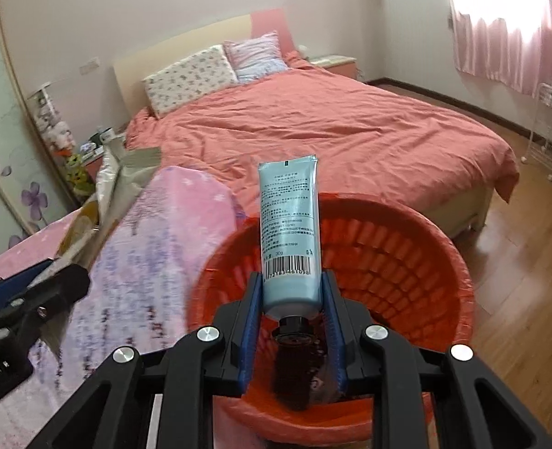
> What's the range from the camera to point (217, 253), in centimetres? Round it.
31 centimetres or so.
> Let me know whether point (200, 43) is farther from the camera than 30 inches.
Yes
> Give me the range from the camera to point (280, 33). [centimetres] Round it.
About 197 centimetres from the camera.
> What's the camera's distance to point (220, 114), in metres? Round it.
Maybe 1.49 metres.
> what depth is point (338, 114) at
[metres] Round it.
Around 1.13 metres.
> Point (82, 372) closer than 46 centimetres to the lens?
Yes
